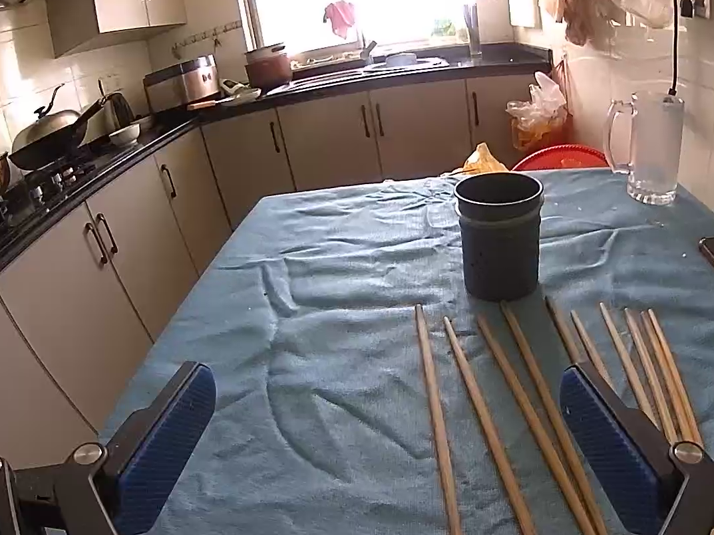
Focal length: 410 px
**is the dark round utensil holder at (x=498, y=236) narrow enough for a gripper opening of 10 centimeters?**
Yes

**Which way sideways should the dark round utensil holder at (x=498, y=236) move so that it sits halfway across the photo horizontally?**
left

